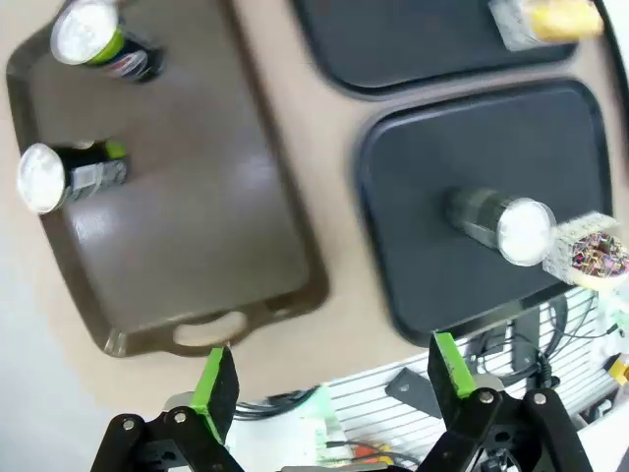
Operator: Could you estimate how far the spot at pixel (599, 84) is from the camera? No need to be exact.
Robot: 0.32 m.
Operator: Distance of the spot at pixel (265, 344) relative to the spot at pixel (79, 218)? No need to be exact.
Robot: 0.26 m.
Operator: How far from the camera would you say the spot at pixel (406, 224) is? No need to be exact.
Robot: 0.36 m.
